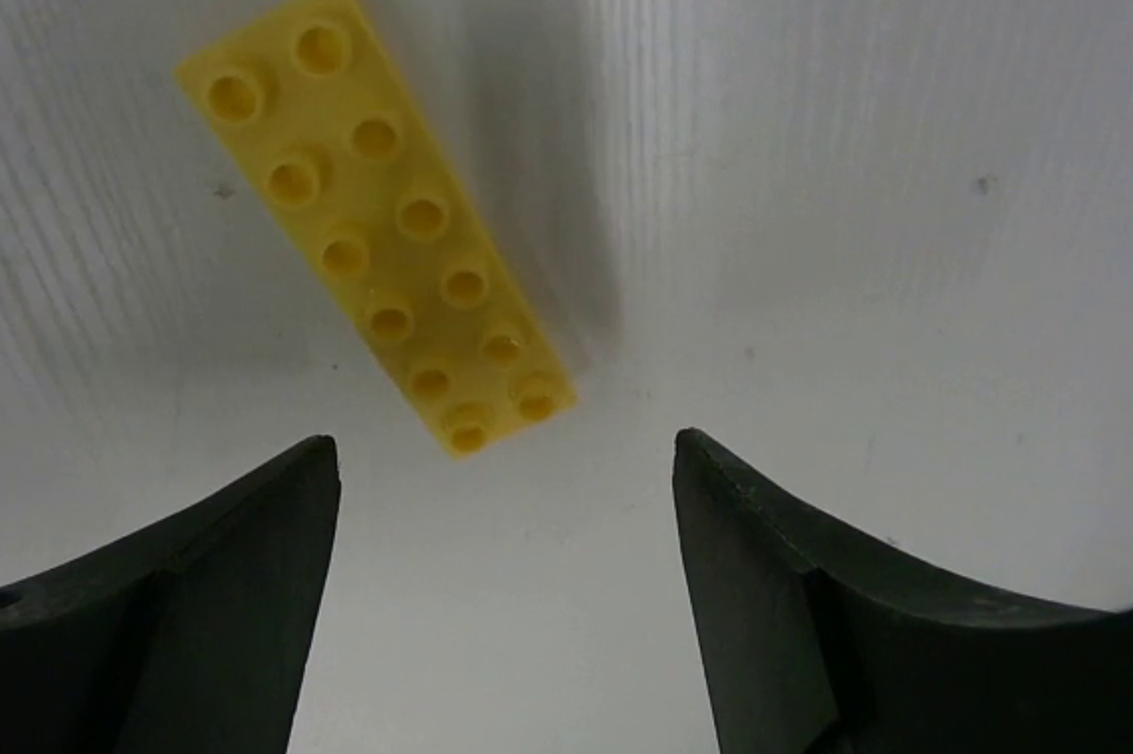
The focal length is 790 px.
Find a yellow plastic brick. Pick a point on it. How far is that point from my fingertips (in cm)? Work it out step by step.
Where the fingertips would meet: pixel (504, 453), depth ≈ 14.9 cm
Yellow plastic brick: pixel (304, 96), depth ≈ 13.0 cm
Forward = object depth - fingertip depth = 13.0 - 14.9 = -1.9 cm
Right of the fingertips ≈ -3.3 cm
Down from the fingertips ≈ -6.1 cm
Straight-line distance = √(forward² + right² + down²) = √((-1.9)² + (-3.3)² + (-6.1)²) = 7.2 cm
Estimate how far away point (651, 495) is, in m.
0.204
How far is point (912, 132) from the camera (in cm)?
15.9
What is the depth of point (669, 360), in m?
0.181
